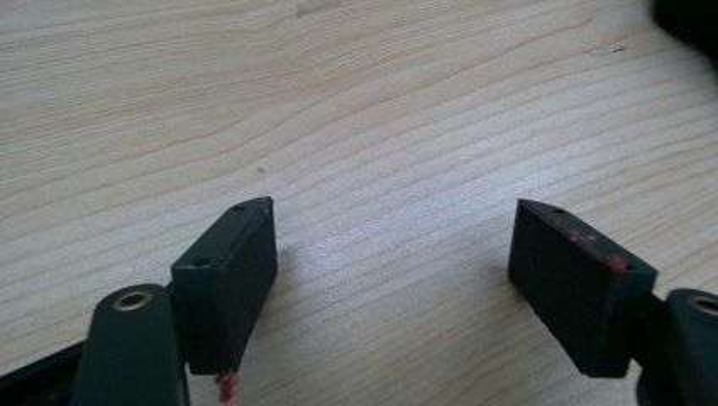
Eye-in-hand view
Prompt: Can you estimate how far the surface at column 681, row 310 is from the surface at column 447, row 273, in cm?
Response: 5.6 cm.

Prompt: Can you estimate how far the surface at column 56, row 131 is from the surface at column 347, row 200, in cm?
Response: 10.9 cm.

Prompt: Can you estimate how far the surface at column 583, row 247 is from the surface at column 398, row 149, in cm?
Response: 7.2 cm.

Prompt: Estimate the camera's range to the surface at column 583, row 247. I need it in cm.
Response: 6.7 cm.

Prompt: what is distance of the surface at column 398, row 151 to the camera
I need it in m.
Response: 0.128 m.

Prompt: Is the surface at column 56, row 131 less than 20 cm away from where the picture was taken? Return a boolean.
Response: True

